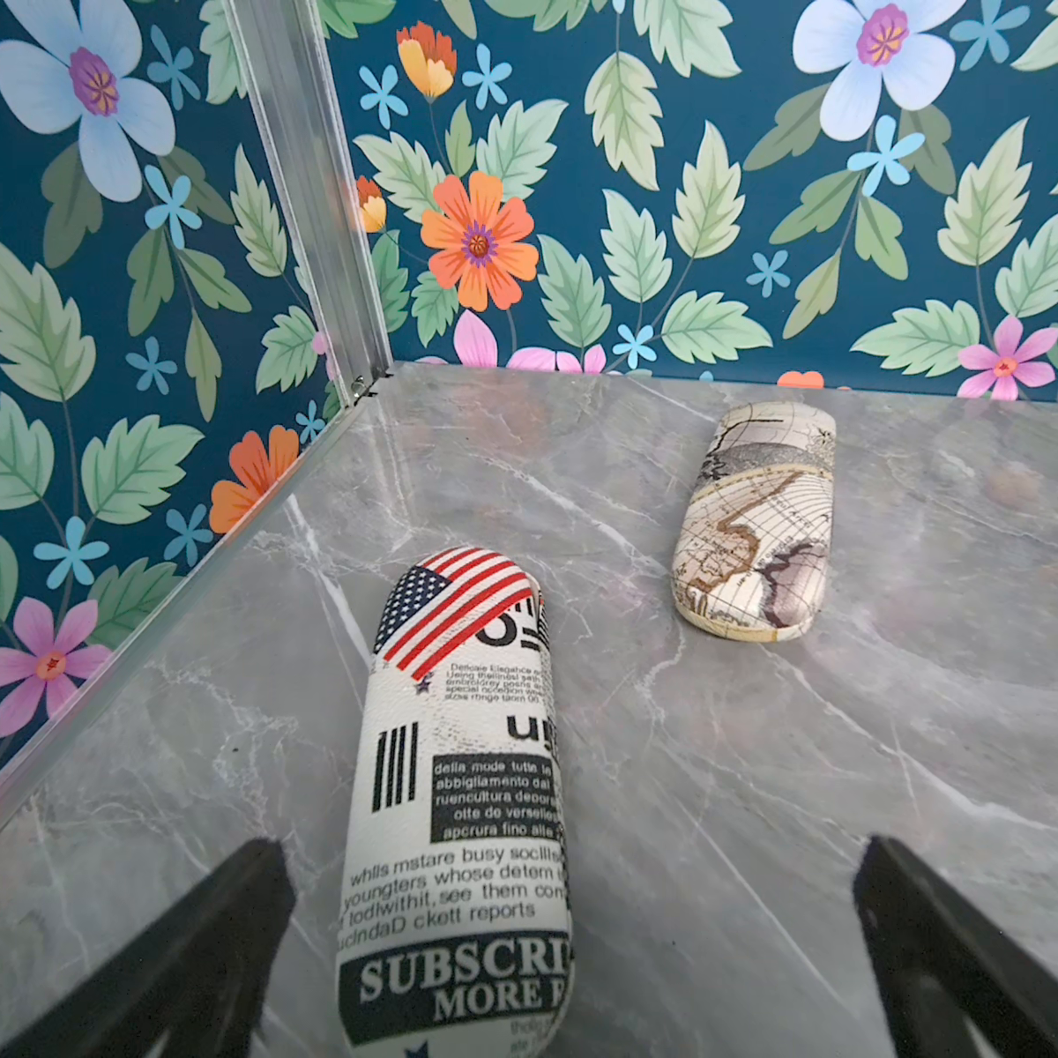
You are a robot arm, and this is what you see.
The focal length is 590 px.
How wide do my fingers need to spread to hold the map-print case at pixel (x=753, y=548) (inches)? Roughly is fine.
About 2 in.
